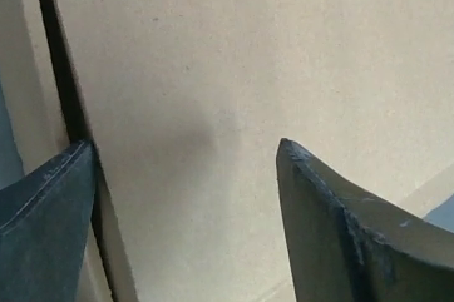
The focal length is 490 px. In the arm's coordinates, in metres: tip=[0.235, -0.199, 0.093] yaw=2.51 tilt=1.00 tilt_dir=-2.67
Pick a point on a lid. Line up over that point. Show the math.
Lid: pixel (250, 14)
Where the gripper would land: (165, 148)
Offset right in the picture: about 0.037 m
Offset up in the picture: about 0.047 m
Picture right, in the arm's axes = (cos(yaw), sin(yaw)) = (cos(2.51), sin(2.51)) = (-0.807, 0.590)
Picture up, in the arm's axes = (-sin(yaw), cos(yaw)) = (-0.590, -0.807)
Move = offset right * picture right + offset up * picture up = 0.037 * (-0.807, 0.590) + 0.047 * (-0.590, -0.807) = (-0.058, -0.016) m
Target = tip + move = (0.235, -0.199) + (-0.058, -0.016) = (0.177, -0.215) m
Distance to move = sqrt((-0.058)^2 + (-0.016)^2) = 0.060 m
Lined up before the move (within 0.02 m)? 0.060 >= 0.02, so no
